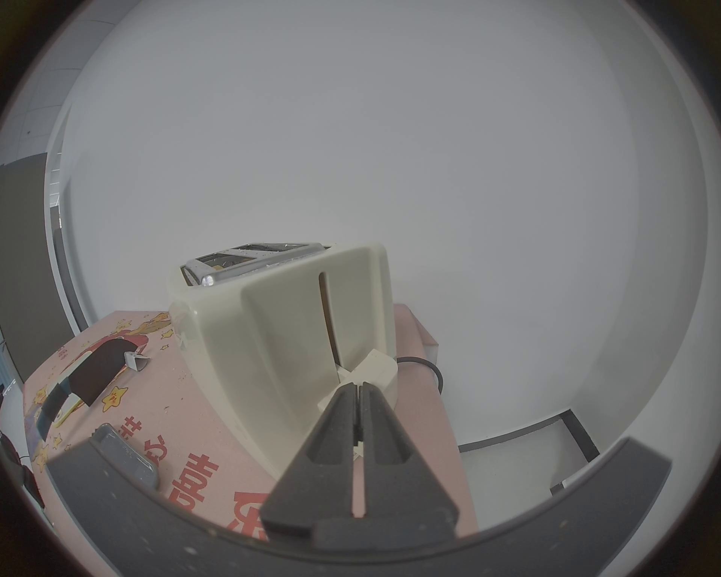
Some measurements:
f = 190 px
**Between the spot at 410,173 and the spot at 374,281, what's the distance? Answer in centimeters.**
26.4 cm

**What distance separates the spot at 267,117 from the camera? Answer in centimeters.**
25.8 cm

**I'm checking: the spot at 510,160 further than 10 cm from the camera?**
yes

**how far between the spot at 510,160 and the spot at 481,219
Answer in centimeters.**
12.9 cm

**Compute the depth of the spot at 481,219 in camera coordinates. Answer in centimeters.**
29.9 cm

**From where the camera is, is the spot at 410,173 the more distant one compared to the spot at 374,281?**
yes

